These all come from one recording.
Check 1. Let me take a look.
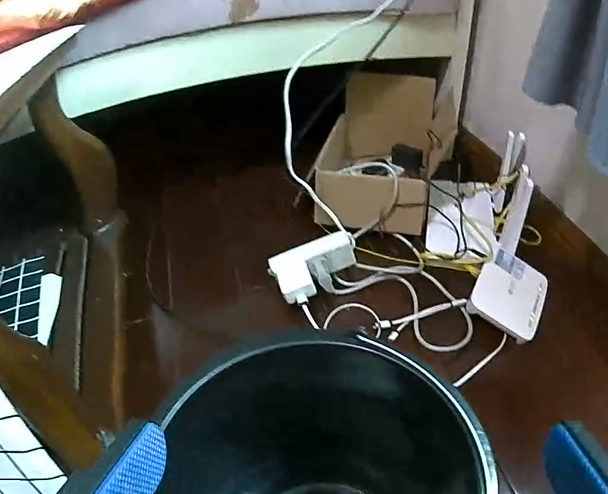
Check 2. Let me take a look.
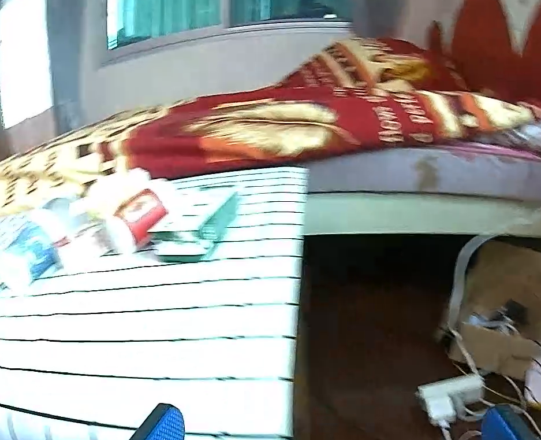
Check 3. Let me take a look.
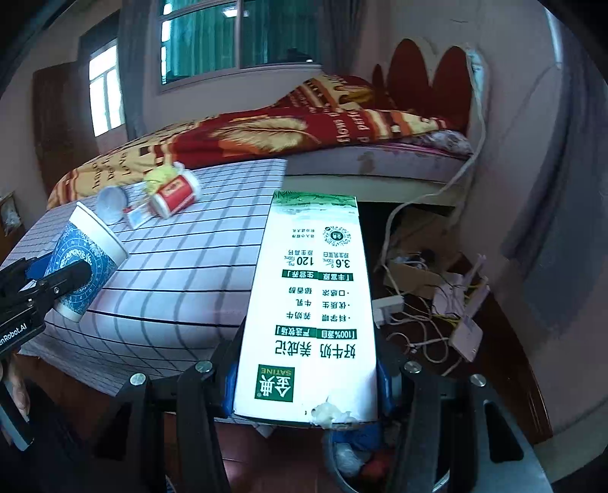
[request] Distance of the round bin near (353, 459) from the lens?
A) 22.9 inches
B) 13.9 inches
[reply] B) 13.9 inches
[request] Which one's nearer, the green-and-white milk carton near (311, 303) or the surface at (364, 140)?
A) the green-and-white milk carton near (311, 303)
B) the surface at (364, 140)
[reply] A) the green-and-white milk carton near (311, 303)
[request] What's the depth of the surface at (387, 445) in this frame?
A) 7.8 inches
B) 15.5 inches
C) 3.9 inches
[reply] B) 15.5 inches
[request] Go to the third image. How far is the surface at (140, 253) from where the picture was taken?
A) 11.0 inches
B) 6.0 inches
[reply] A) 11.0 inches
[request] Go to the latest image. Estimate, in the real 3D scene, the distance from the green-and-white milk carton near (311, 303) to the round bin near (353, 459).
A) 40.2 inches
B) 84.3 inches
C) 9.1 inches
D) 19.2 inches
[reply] D) 19.2 inches
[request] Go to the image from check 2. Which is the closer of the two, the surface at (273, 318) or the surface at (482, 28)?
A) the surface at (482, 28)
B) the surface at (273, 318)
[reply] B) the surface at (273, 318)
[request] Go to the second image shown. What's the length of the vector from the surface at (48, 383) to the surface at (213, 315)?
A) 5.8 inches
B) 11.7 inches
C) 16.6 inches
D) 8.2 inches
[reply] A) 5.8 inches
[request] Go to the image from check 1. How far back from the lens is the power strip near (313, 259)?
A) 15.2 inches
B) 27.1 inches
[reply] B) 27.1 inches
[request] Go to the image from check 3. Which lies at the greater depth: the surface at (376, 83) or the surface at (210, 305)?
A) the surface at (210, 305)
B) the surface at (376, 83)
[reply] B) the surface at (376, 83)
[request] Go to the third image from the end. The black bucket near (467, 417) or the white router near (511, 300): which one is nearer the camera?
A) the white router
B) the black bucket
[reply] B) the black bucket
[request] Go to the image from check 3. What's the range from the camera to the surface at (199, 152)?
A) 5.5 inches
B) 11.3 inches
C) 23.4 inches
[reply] C) 23.4 inches
